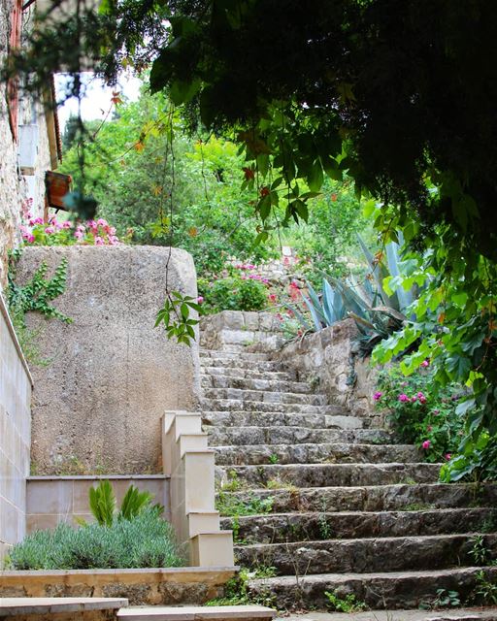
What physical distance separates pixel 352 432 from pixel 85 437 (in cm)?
230

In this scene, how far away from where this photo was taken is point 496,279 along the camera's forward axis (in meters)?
4.02

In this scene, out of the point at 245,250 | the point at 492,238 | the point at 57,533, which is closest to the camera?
the point at 492,238

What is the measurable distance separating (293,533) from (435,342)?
155cm

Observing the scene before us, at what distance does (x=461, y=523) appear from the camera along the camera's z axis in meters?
5.67

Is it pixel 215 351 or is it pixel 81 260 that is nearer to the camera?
pixel 81 260

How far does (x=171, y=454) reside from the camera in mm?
5953

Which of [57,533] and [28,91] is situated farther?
[57,533]

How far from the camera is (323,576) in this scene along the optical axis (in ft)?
16.0

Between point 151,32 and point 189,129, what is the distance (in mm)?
391

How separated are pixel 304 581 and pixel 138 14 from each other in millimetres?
3404

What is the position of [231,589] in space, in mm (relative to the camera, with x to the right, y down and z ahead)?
(-94, 1539, 4625)

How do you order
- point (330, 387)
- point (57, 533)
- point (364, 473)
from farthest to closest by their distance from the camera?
point (330, 387), point (364, 473), point (57, 533)

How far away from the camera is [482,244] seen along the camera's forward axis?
2852mm

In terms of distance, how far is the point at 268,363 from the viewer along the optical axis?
30.6 ft

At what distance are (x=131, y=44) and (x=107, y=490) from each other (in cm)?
373

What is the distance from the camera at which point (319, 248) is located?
13.4 meters

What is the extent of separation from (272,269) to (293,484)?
7.46 meters

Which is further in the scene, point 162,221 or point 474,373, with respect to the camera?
point 474,373

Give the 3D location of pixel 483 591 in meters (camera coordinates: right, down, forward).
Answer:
(1.36, 1.62, 4.83)

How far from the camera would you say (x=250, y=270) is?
1205 centimetres

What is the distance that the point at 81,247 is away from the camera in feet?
22.6

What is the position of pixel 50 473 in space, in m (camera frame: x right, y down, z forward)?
(-1.48, 1.22, 6.28)
